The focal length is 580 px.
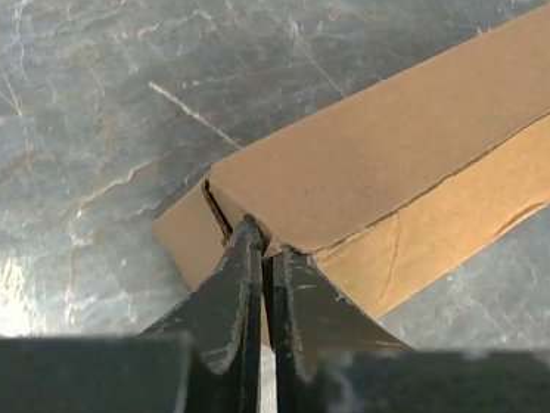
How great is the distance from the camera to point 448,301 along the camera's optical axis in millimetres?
388

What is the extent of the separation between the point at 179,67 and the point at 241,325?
0.288 meters

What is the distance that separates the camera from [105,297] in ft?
1.082

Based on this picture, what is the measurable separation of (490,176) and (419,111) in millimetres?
27

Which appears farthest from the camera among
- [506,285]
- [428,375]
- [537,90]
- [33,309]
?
[506,285]

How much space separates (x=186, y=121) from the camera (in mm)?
349

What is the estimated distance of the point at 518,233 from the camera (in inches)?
16.07

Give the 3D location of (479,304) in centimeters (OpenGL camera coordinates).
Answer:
(13.8, -6.6, -39.4)

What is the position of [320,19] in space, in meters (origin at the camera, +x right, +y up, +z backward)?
(0.031, 0.125, -0.378)

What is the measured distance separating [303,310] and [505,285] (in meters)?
0.348

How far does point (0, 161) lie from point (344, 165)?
0.239m

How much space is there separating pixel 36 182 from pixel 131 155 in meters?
0.055

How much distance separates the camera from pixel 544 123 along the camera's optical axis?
16.5cm

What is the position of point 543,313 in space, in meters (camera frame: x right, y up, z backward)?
(0.188, -0.074, -0.408)

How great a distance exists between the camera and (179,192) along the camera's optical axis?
0.345 meters

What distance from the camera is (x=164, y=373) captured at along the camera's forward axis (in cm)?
3.4

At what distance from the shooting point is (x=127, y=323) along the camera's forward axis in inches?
13.07

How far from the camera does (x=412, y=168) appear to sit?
0.499 ft

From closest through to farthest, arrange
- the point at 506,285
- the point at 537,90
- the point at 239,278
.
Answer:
the point at 239,278, the point at 537,90, the point at 506,285

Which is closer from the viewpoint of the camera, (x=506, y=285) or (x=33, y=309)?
(x=33, y=309)

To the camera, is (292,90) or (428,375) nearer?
(428,375)

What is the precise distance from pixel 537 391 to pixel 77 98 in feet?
1.099
